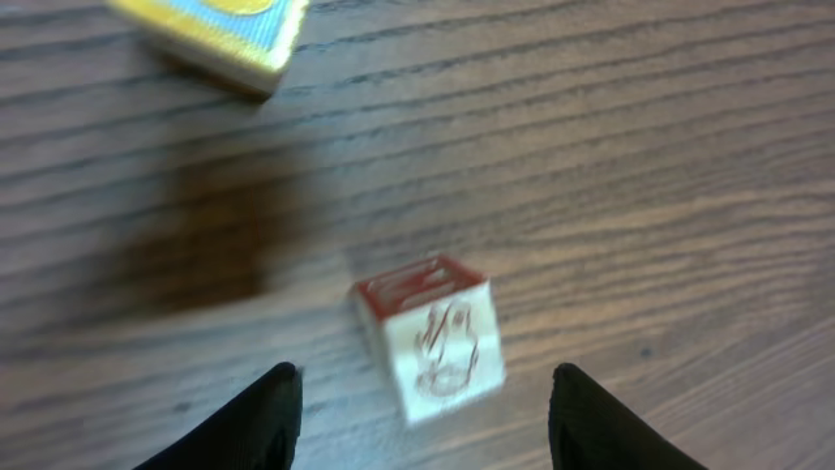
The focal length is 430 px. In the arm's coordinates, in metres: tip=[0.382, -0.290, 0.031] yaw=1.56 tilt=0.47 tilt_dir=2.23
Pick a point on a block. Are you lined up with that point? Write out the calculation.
Block: pixel (424, 304)
Where the gripper would land: (402, 369)
Gap right in the image ≈ 0.006 m
Gap up in the image ≈ 0.015 m
Image right, in the arm's axes = (cos(yaw), sin(yaw)) = (cos(1.56), sin(1.56)) = (0.011, 1.000)
Image up, in the arm's axes = (-sin(yaw), cos(yaw)) = (-1.000, 0.011)
Move = gap right * image right + gap up * image up = 0.006 * (0.011, 1.000) + 0.015 * (-1.000, 0.011) = (-0.015, 0.006) m
Target = tip + move = (0.382, -0.290) + (-0.015, 0.006) = (0.367, -0.284) m
Length of the move = sqrt((-0.015)^2 + 0.006^2) = 0.016 m
Lined up (within 0.02 m)? 0.016 < 0.02, so yes
